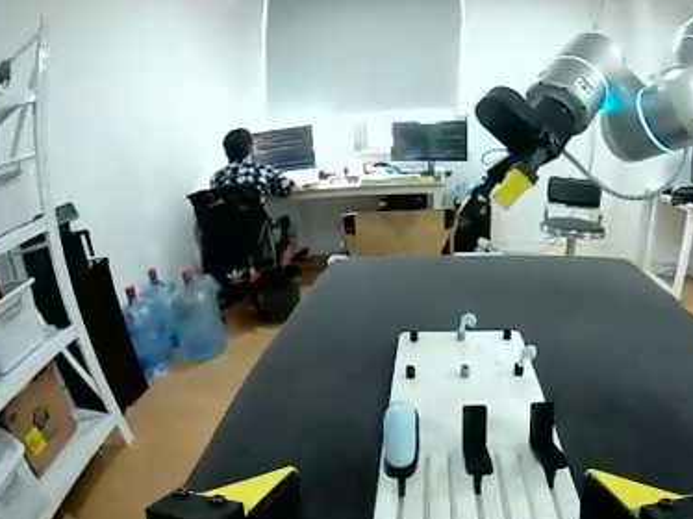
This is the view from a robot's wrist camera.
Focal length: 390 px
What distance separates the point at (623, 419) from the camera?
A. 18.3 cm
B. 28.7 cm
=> B
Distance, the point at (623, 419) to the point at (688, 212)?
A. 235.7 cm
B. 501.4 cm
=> A
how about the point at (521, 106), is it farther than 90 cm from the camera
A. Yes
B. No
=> B
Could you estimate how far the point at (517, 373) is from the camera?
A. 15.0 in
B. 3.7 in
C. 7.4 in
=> A
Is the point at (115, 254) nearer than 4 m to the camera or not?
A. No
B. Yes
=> B
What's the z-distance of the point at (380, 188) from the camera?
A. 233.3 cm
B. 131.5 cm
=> A
